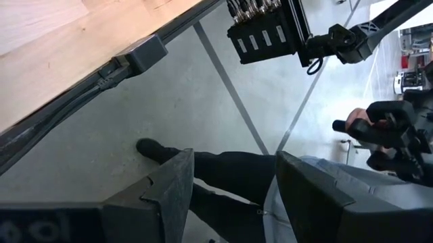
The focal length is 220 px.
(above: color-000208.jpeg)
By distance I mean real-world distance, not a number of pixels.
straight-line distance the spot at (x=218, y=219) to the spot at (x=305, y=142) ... 223.8 cm.
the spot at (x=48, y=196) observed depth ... 91.6 cm.
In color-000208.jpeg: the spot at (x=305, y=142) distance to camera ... 273.4 cm.
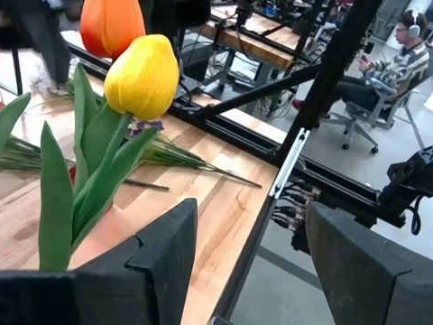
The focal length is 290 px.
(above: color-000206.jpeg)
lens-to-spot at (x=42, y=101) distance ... 60.0 cm.
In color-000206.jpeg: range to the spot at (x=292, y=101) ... 319.0 cm.
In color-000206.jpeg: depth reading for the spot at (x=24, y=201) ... 41.0 cm.
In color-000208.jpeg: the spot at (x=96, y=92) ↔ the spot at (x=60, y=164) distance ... 93.4 cm.
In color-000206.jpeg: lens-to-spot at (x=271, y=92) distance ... 58.1 cm.
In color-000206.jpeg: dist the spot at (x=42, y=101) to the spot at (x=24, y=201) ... 27.3 cm.
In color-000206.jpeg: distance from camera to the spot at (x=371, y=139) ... 336.9 cm.
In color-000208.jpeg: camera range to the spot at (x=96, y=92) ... 22.5 cm.
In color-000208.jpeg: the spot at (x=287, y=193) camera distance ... 9.4 cm.
